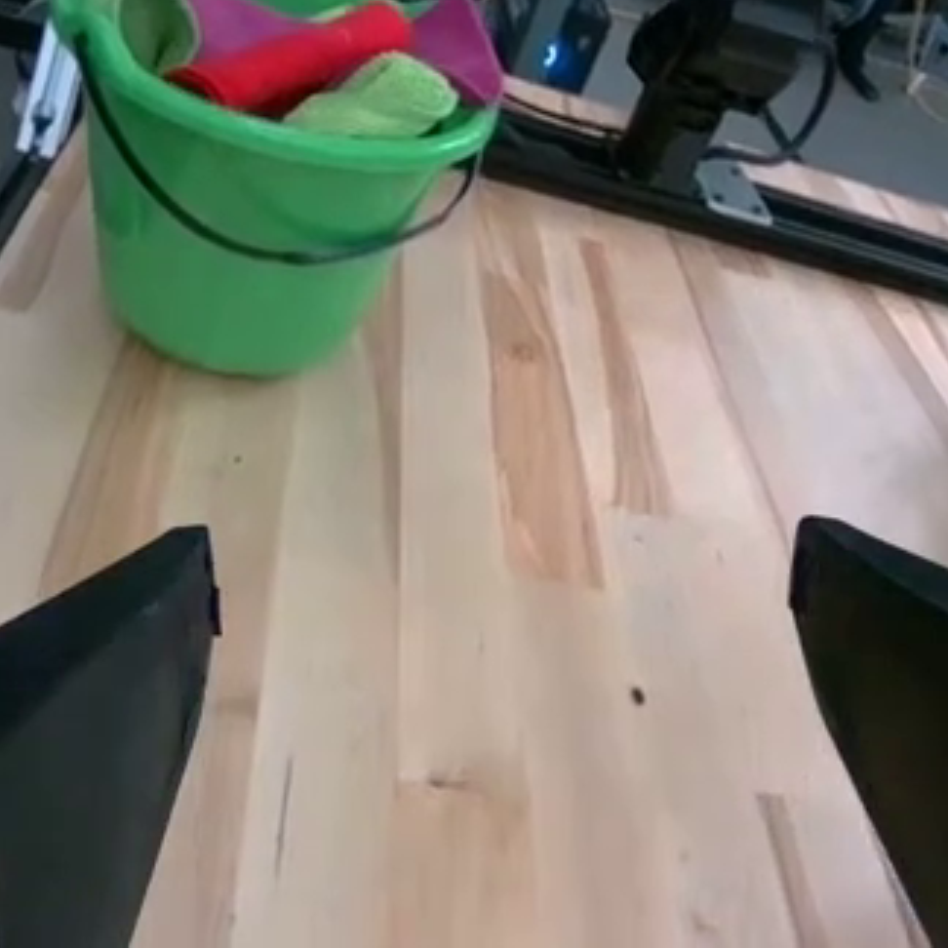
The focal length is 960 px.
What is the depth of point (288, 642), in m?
0.32
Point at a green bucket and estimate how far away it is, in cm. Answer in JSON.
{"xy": [253, 212], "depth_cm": 32.4}
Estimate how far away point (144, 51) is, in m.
0.35
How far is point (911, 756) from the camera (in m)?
0.09
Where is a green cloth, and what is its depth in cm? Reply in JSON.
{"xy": [396, 98], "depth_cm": 32.4}
